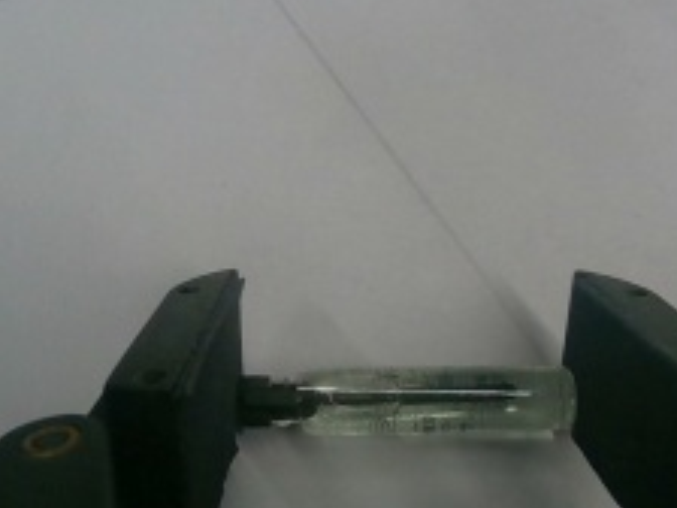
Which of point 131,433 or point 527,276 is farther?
point 527,276

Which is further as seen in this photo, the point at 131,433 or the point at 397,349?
the point at 397,349

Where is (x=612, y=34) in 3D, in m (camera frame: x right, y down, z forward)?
(0.057, -0.045, 0.138)

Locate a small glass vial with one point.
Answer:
[430, 397]

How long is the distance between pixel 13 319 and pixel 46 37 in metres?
0.062

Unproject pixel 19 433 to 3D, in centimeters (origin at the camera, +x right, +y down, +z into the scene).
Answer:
(-3.2, 1.8, 6.5)

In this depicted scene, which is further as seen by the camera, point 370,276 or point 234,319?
point 370,276

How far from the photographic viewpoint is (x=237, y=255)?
12.0 cm

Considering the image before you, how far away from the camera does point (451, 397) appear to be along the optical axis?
0.083m

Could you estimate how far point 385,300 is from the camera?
116mm

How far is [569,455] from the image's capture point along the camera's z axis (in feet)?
0.346

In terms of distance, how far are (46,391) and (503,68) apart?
0.106 metres

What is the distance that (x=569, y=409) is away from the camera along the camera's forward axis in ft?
0.286

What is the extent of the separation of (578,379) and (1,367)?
0.309 ft

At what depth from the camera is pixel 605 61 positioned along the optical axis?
0.444 feet

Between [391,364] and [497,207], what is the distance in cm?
3.6

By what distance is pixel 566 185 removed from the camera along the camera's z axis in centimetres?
12.5

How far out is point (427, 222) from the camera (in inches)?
4.81
